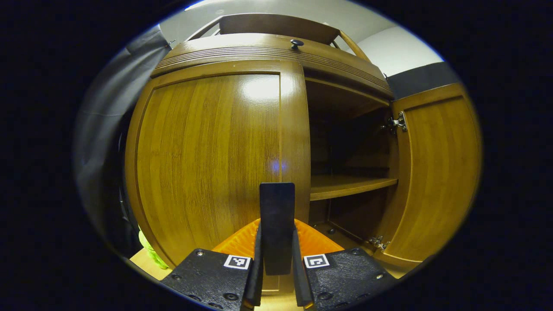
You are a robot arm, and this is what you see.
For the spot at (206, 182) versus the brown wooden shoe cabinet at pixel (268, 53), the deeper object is the brown wooden shoe cabinet at pixel (268, 53).
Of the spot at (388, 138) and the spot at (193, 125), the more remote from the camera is the spot at (388, 138).
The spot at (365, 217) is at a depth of 325 mm.
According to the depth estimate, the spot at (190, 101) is 134 mm from the camera.
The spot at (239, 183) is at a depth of 137 mm.
